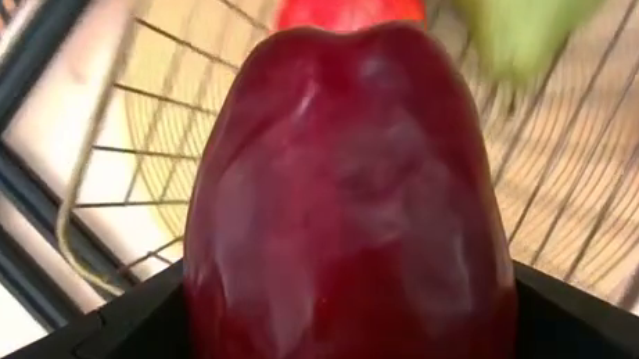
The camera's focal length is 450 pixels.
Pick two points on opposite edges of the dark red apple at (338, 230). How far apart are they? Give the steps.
Real size ≈ 5.6 cm
Endpoints: (186, 230), (503, 230)
Size in pixels = 503 − 186 = 317 px
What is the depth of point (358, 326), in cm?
6.9
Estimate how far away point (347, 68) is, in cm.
7.4
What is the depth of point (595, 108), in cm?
26.2
